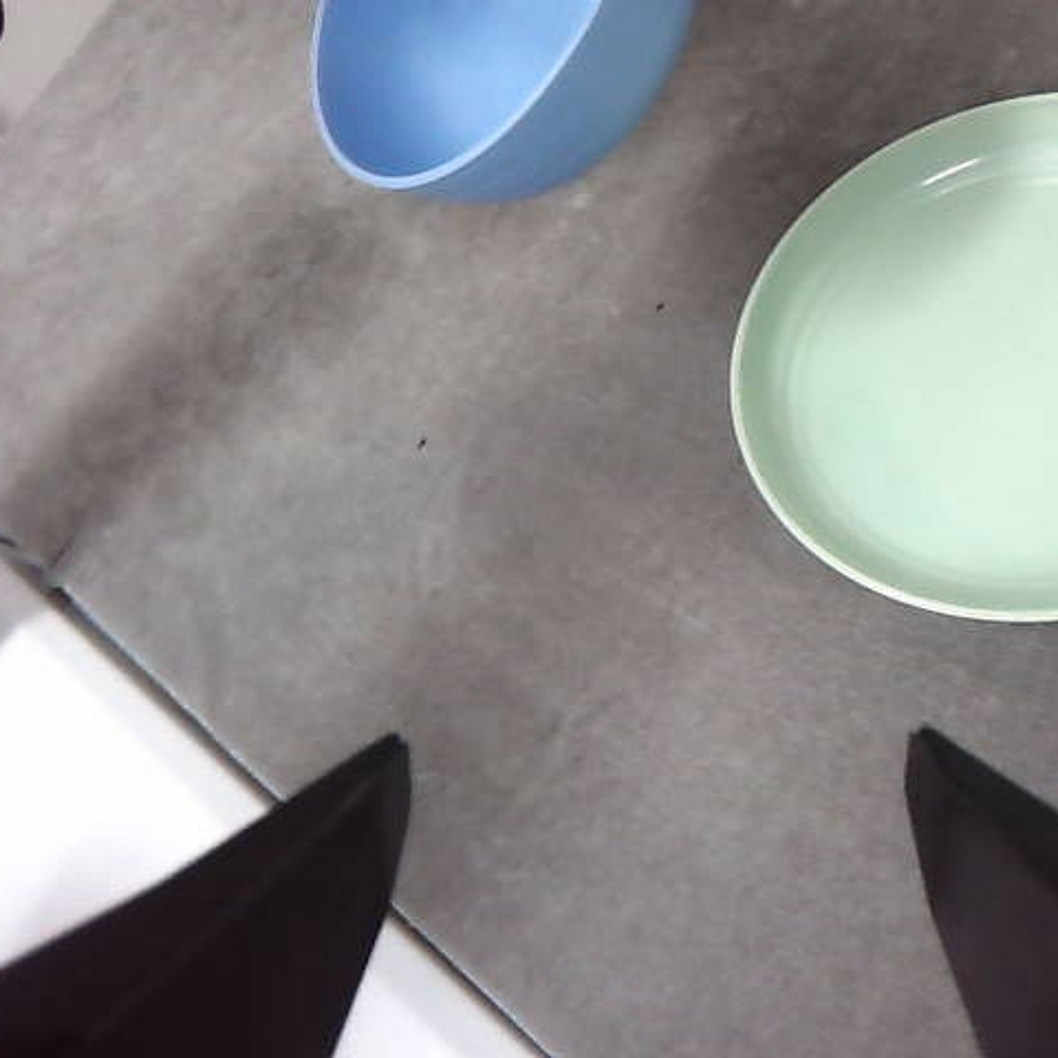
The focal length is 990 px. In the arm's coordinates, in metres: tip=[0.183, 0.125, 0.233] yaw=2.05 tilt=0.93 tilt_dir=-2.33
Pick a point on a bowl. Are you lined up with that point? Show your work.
Bowl: pixel (488, 91)
Spot straight below the gripper: (938, 934)
Error right in the image: about -0.108 m
Error up in the image: about 0.279 m
Image right, in the arm's axes = (cos(yaw), sin(yaw)) = (cos(2.05), sin(2.05)) = (-0.461, 0.887)
Image up, in the arm's axes = (-sin(yaw), cos(yaw)) = (-0.887, -0.461)
Move = error right * image right + error up * image up = -0.108 * (-0.461, 0.887) + 0.279 * (-0.887, -0.461) = (-0.198, -0.224) m
Goal = tip + move = (0.183, 0.125) + (-0.198, -0.224) = (-0.015, -0.099) m
Distance to move = sqrt((-0.198)^2 + (-0.224)^2) = 0.299 m
Lined up (within 0.02 m)? 0.299 >= 0.02, so no
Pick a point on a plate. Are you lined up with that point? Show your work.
Plate: pixel (1048, 355)
Spot straight below the gripper: (938, 934)
Error right in the image: about 0.063 m
Error up in the image: about 0.184 m
Image right, in the arm's axes = (cos(yaw), sin(yaw)) = (cos(2.05), sin(2.05)) = (-0.461, 0.887)
Image up, in the arm's axes = (-sin(yaw), cos(yaw)) = (-0.887, -0.461)
Move = error right * image right + error up * image up = 0.063 * (-0.461, 0.887) + 0.184 * (-0.887, -0.461) = (-0.192, -0.029) m
Goal = tip + move = (0.183, 0.125) + (-0.192, -0.029) = (-0.009, 0.096) m
Distance to move = sqrt((-0.192)^2 + (-0.029)^2) = 0.194 m
Lined up (within 0.02 m)? 0.194 >= 0.02, so no
